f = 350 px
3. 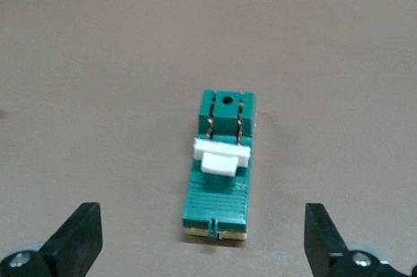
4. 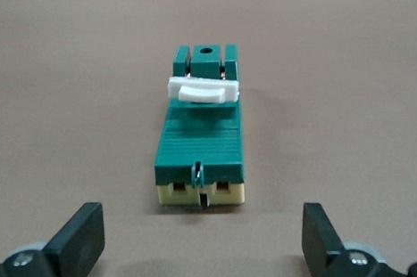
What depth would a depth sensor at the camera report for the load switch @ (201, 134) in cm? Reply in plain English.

I'd say 18.3 centimetres.

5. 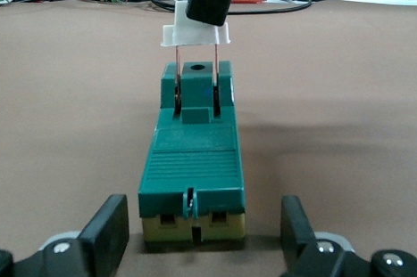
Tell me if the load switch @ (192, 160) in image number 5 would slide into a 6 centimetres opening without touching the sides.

yep

